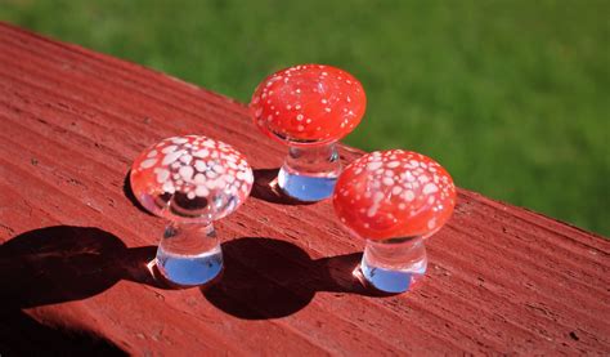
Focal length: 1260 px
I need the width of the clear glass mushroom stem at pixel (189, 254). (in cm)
1.4 centimeters.

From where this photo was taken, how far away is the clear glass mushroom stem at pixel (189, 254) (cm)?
26.7 centimeters.

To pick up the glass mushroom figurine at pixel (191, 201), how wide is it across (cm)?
2.2 centimeters.

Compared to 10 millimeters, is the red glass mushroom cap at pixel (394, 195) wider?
Yes.

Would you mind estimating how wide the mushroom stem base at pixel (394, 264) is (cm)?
1.4 centimeters.

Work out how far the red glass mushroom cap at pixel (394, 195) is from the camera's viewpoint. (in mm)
252 millimeters.

